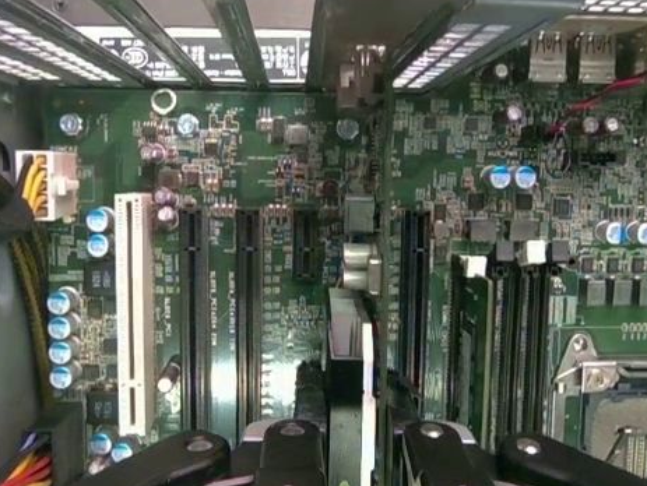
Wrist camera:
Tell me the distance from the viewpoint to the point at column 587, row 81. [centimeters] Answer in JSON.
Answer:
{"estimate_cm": 18.8}
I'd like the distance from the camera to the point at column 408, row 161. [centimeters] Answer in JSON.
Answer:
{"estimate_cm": 20.5}
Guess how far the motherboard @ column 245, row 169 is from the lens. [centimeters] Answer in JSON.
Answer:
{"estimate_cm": 20.2}
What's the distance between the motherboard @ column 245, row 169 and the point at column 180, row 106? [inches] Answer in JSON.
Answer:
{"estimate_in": 1.3}
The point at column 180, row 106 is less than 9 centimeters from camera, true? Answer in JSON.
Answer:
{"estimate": false}
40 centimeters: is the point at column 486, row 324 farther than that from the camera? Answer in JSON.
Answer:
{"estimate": false}
